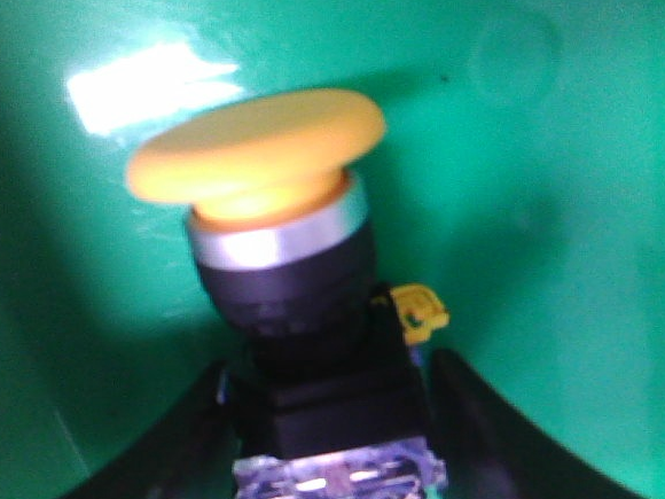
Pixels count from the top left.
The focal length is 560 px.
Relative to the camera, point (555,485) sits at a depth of 7 cm.
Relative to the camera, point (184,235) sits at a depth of 11 cm.
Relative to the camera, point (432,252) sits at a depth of 12 cm.
